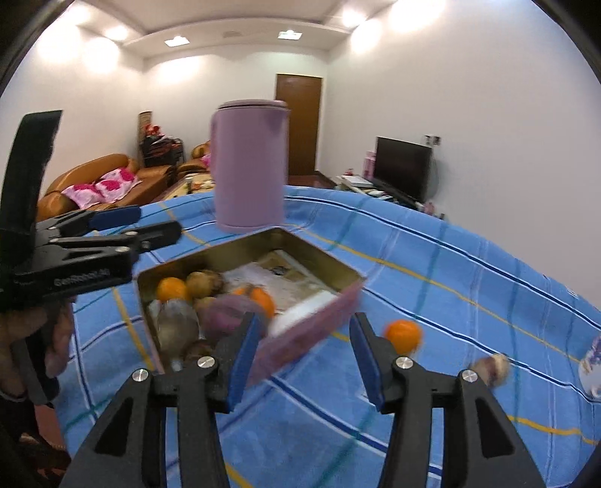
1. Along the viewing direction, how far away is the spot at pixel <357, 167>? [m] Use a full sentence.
The spot at pixel <357, 167> appears at a camera distance of 2.747 m.
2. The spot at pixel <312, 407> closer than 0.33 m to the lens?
Yes.
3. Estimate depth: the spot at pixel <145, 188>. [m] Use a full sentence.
The spot at pixel <145, 188> has a depth from the camera of 2.123 m.
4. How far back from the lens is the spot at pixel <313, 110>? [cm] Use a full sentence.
The distance from the camera to the spot at pixel <313, 110> is 374.3 cm.
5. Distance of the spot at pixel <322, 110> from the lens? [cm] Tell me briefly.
The depth of the spot at pixel <322, 110> is 374.8 cm.
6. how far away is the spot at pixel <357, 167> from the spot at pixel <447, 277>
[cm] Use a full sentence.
The distance of the spot at pixel <447, 277> from the spot at pixel <357, 167> is about 276.6 cm.
